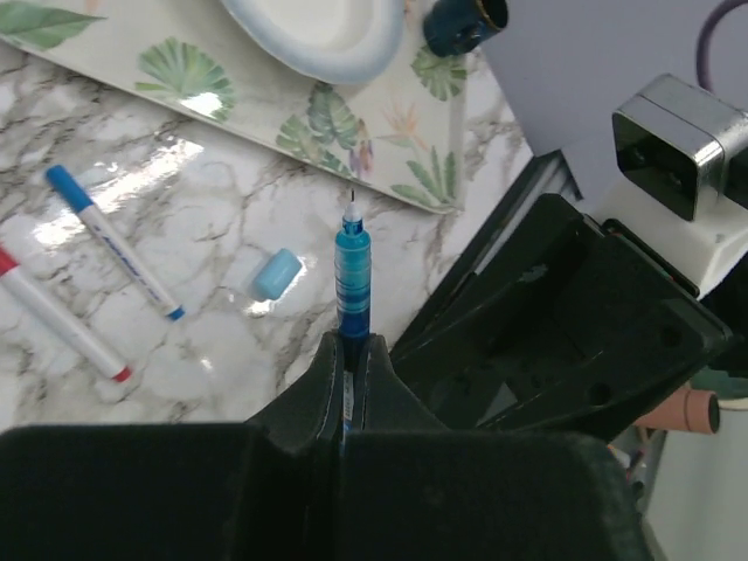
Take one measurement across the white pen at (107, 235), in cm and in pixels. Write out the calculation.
True span: about 12.3 cm
Endpoints: (51, 168), (177, 319)
Apparent span = sqrt((177 - 51)^2 + (319 - 168)^2) = 197 px
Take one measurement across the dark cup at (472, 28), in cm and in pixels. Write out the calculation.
True span: about 9.1 cm
Endpoints: (423, 28), (503, 28)
Apparent span = 503 - 423 = 80 px
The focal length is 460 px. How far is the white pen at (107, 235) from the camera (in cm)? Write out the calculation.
Distance = focal length * true span / apparent span = 460 * 12.3 / 197 = 28.7 cm
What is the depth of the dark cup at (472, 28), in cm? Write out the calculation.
Distance = focal length * true span / apparent span = 460 * 9.1 / 80 = 52.3 cm
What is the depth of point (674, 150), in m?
0.154
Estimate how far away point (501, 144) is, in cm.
62.6
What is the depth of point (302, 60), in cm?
36.8
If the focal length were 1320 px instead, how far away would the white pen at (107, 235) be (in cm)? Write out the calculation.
Distance = focal length * true span / apparent span = 1320 * 12.3 / 197 = 82.4 cm
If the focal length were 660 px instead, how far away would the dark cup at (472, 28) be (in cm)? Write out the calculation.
Distance = focal length * true span / apparent span = 660 * 9.1 / 80 = 75.1 cm
